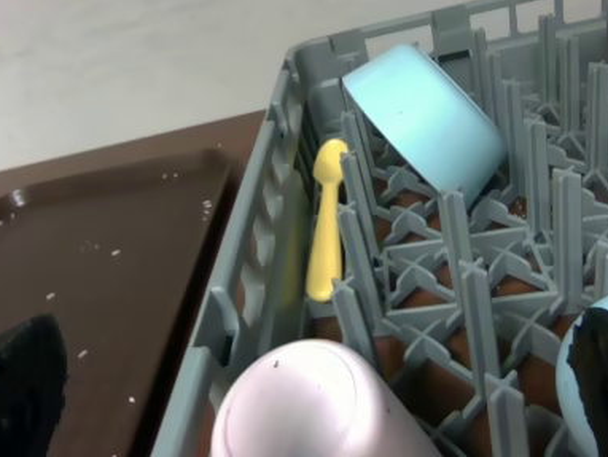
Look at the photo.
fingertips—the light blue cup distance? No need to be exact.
Roughly 227 millimeters
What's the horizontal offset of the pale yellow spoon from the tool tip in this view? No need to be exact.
Right by 10 millimeters
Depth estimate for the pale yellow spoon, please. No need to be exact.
Roughly 336 millimeters
